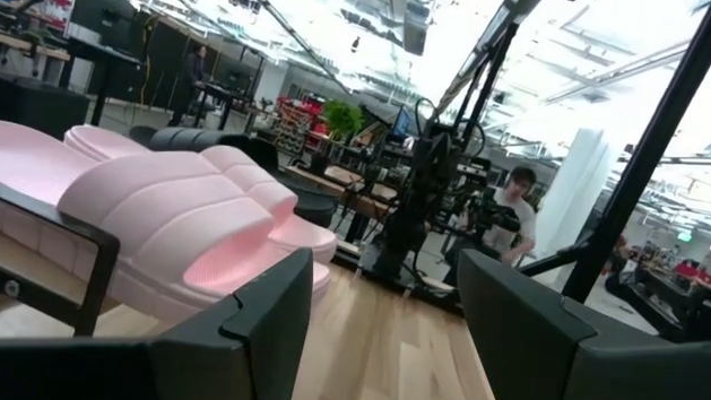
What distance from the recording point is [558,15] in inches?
159.68

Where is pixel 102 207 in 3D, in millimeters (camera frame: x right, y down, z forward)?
(-121, 4, 175)

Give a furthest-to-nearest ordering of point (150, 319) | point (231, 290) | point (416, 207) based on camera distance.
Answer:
point (416, 207) → point (150, 319) → point (231, 290)

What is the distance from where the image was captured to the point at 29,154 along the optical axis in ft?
0.809

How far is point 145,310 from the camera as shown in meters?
0.174

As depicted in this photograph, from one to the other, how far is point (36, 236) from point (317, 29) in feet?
18.999

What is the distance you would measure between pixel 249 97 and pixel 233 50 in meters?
0.690

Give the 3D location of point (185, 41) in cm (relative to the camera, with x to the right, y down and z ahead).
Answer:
(-223.0, -208.8, 482.3)

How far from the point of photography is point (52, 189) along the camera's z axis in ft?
0.728

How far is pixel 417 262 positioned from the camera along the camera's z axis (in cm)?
80.8

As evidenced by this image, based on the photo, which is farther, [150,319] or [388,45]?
[388,45]

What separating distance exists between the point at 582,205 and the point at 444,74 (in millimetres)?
2517

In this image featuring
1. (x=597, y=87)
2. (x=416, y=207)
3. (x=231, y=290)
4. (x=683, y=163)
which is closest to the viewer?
(x=231, y=290)

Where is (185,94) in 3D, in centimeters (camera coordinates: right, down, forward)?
(-233.3, -145.4, 504.9)

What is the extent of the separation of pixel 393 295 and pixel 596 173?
463.5 cm

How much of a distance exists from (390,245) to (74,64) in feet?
14.705

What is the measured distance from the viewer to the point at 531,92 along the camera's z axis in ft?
16.094

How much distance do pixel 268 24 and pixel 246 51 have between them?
0.505 m

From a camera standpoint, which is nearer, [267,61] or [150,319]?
[150,319]

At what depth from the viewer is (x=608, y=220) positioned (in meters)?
0.703

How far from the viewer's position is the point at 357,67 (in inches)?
211.28

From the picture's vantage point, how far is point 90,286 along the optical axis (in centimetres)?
16.6
